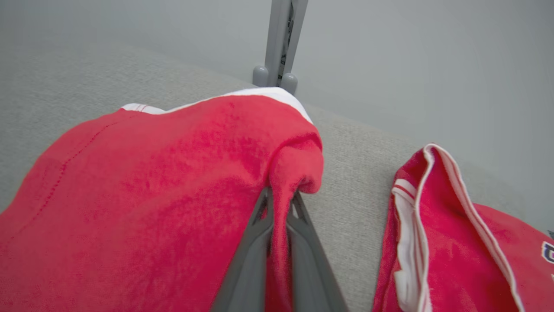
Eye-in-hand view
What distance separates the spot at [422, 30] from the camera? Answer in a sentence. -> The spot at [422, 30] sits 13.4 in from the camera.
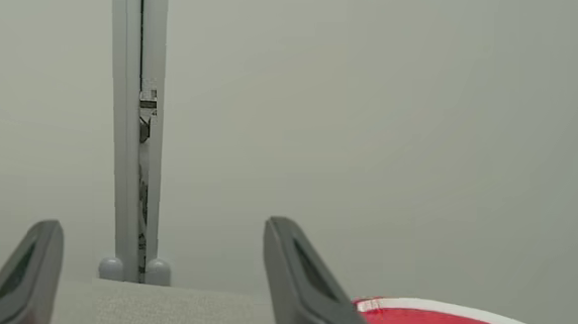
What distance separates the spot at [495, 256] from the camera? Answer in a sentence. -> The spot at [495, 256] sits 28.4 in from the camera.
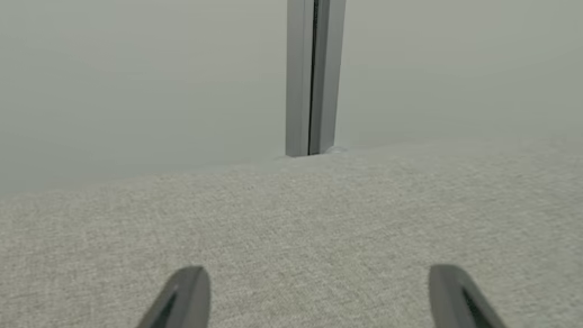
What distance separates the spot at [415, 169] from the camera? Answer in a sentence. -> The spot at [415, 169] sits 12.5 in from the camera.
